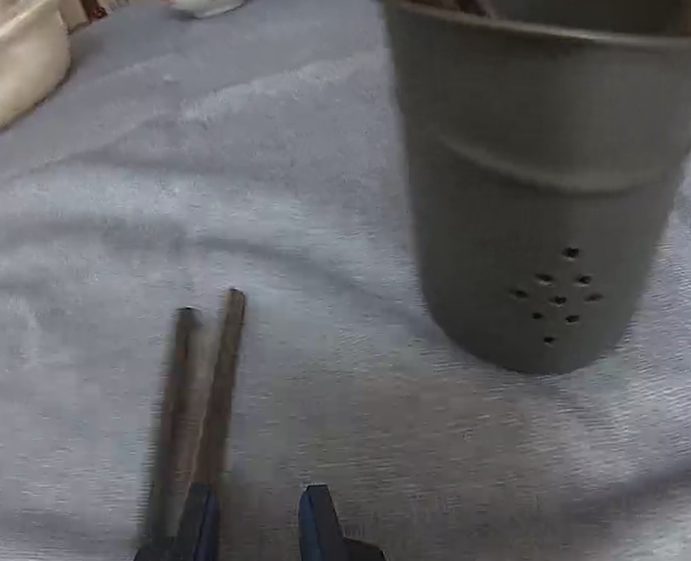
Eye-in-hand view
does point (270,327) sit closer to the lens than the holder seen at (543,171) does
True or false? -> False
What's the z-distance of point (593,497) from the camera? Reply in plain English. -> That's 114 mm.
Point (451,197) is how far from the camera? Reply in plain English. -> Depth: 114 mm.
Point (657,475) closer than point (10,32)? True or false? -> True
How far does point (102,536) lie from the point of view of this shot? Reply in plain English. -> 125 mm or so.
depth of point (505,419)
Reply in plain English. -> It's about 135 mm away.
